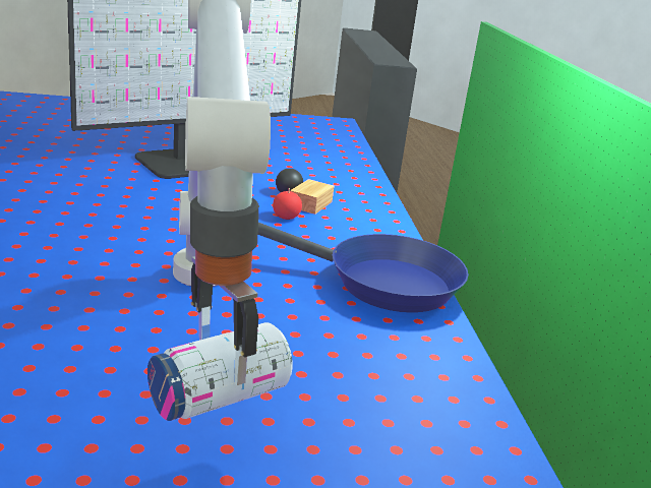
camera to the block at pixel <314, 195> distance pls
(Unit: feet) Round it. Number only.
5

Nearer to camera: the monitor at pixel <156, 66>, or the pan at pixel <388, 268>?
pan

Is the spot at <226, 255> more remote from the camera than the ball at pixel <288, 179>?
No.

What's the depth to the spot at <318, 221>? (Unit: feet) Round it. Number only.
5

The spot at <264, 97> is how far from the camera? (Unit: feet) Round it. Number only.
6

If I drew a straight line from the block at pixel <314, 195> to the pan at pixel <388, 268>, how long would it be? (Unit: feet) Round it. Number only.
1

